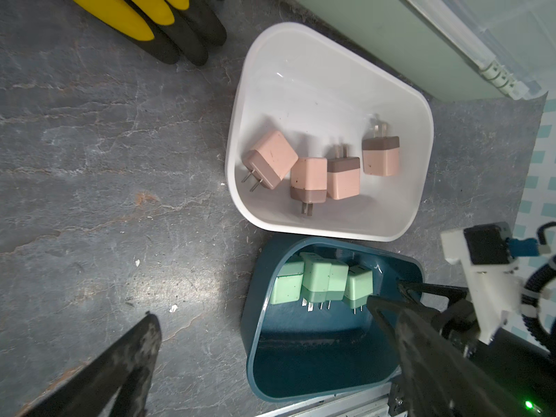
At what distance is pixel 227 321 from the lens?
0.896 ft

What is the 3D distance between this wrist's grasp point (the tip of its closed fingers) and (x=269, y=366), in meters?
0.209

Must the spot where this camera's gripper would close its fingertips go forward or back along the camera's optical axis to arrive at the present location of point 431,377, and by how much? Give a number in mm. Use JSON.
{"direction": "back", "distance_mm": 22}

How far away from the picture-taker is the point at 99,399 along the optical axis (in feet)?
0.214

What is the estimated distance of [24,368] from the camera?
19.7 cm

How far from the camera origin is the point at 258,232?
272 millimetres

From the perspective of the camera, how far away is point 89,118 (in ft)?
0.622

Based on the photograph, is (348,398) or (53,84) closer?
(53,84)

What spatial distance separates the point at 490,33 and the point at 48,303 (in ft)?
1.442

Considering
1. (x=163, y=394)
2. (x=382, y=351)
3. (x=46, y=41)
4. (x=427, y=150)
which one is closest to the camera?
(x=46, y=41)

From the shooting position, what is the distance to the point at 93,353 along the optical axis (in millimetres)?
218

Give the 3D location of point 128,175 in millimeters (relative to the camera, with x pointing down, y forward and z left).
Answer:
(-28, 208, 136)

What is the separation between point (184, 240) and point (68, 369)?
14.5cm

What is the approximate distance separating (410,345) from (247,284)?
213 millimetres

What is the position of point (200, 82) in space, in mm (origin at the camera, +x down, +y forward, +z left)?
(-114, 221, 75)

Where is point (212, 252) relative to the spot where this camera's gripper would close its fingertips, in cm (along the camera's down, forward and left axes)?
(-0.4, 15.6, 7.0)

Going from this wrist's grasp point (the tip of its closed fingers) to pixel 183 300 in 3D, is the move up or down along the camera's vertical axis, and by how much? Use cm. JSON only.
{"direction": "down", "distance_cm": 4.2}

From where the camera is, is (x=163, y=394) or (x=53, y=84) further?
(x=163, y=394)

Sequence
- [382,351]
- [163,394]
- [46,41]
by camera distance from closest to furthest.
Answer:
1. [46,41]
2. [163,394]
3. [382,351]

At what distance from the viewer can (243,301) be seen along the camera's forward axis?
278 mm

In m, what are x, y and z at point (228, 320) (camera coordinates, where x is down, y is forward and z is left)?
(0.122, 0.273, 0.058)

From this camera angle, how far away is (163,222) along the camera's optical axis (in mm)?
227

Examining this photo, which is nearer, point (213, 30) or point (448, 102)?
point (213, 30)

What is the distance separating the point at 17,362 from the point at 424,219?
0.525 m

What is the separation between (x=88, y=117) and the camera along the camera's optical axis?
0.189m

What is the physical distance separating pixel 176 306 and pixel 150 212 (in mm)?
97

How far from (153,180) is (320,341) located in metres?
0.291
